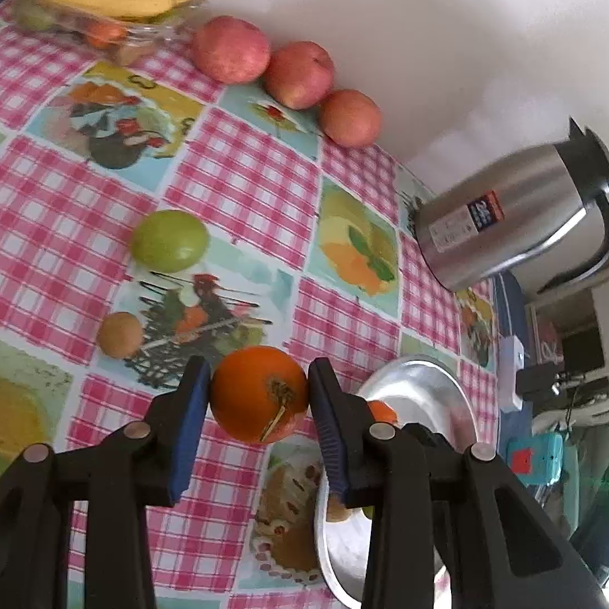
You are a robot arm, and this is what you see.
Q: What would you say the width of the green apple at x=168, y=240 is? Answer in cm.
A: approx. 4.7 centimetres
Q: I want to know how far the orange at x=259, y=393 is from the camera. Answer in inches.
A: approx. 4.0 inches
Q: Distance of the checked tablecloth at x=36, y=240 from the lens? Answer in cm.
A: approx. 18.3 centimetres
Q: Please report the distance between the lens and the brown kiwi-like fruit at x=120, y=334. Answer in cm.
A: approx. 17.3 centimetres
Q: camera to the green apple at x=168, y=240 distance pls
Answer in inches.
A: approx. 7.6 inches
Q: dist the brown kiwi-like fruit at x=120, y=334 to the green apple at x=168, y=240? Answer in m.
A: approx. 0.060 metres
